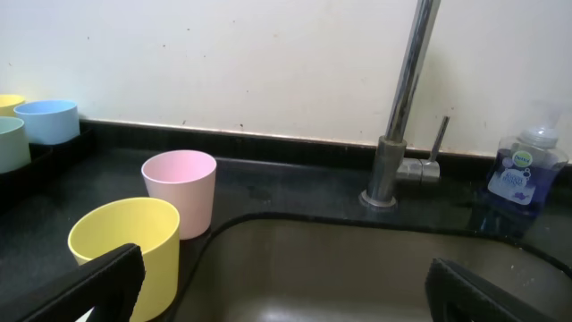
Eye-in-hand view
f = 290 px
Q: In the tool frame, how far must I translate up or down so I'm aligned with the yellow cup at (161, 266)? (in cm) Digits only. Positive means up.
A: -9.6
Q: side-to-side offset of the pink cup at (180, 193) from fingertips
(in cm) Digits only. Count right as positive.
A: -10.8
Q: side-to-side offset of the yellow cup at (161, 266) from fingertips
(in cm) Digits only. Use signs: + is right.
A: -9.5
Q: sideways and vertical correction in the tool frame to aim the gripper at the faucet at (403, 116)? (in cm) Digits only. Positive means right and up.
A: 14.5, -4.7
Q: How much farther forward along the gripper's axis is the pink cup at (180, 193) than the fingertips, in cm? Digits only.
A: 17.2
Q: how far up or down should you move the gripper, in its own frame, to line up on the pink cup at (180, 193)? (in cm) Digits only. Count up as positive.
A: -8.8
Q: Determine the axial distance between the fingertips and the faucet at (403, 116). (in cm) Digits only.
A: 28.9
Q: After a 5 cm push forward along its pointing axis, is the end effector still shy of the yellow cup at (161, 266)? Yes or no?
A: yes
